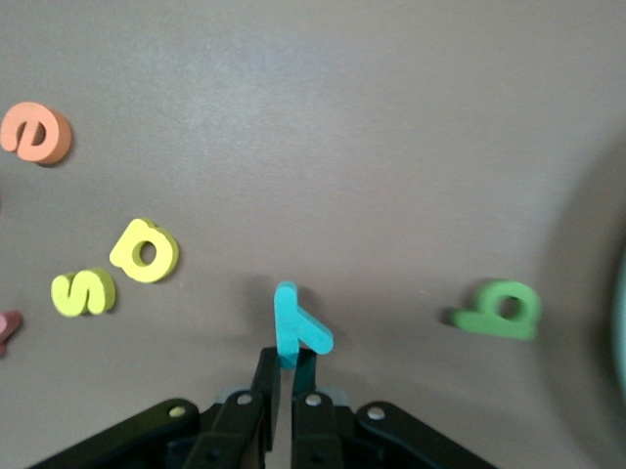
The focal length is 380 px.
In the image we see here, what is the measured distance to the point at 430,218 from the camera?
0.542 ft

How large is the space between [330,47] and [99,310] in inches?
6.04

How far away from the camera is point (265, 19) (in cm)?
16.3

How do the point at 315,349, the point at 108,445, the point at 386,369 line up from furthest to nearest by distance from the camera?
the point at 386,369
the point at 315,349
the point at 108,445

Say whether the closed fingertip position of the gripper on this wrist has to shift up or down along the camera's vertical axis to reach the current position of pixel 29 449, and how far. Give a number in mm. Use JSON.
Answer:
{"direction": "down", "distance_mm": 43}

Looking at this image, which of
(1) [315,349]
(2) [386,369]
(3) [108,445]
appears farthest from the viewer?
(2) [386,369]

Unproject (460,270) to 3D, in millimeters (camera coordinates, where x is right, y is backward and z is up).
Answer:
(64, -166, -15)

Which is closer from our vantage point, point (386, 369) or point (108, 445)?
point (108, 445)

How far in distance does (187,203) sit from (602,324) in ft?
0.622

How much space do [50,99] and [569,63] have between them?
0.228 metres

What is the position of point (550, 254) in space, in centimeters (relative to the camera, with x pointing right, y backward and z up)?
(10.2, -16.3, -0.8)

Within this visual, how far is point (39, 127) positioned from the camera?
164mm

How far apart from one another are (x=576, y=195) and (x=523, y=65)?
0.060 meters

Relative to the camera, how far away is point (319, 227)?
0.550 feet

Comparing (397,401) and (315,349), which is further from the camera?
(397,401)

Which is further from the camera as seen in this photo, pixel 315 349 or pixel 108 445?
pixel 315 349

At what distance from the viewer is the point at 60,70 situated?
0.550 feet

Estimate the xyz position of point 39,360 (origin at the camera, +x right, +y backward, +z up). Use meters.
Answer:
(-0.130, -0.177, -0.059)

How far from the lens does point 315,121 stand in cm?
16.5

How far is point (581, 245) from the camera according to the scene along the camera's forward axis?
0.162 m

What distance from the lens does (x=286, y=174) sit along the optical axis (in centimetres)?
16.7

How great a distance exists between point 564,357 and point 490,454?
0.181ft

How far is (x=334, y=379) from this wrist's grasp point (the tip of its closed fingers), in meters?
0.021

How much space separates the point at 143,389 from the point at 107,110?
0.423 feet

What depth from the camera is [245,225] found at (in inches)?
6.65

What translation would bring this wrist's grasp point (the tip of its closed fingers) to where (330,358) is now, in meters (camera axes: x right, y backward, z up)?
(0.017, -0.007, 0.005)

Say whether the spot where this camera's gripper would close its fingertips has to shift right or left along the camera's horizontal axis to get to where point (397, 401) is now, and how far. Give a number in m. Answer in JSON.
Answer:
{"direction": "right", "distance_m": 0.048}
